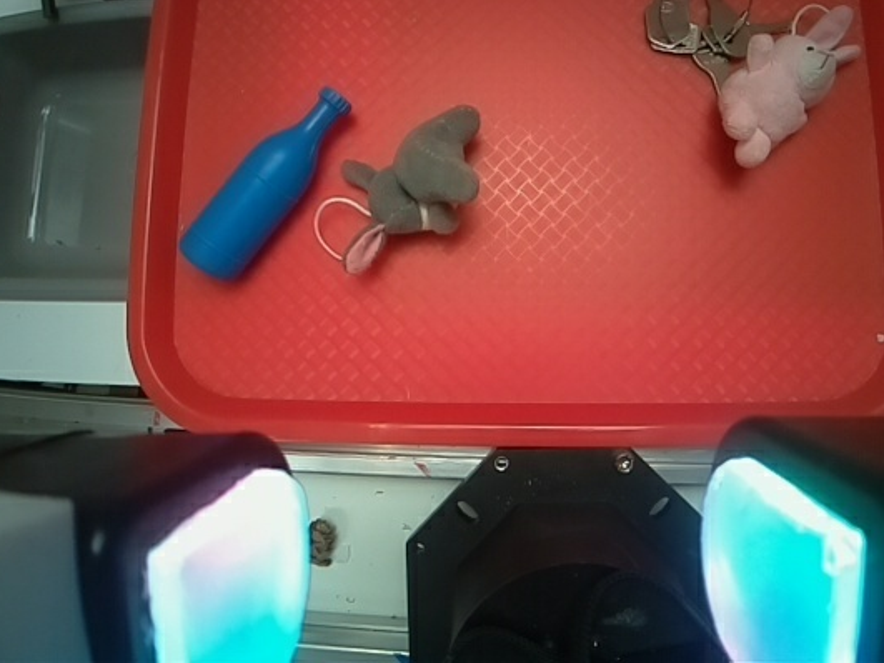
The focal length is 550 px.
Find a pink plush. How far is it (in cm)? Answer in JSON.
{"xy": [776, 84], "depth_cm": 25.8}
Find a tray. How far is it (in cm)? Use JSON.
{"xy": [645, 297], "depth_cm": 29.0}
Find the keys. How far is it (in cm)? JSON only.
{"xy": [673, 22], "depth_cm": 29.8}
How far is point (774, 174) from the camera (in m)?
0.29
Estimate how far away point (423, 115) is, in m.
0.30
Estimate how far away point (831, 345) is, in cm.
28.5
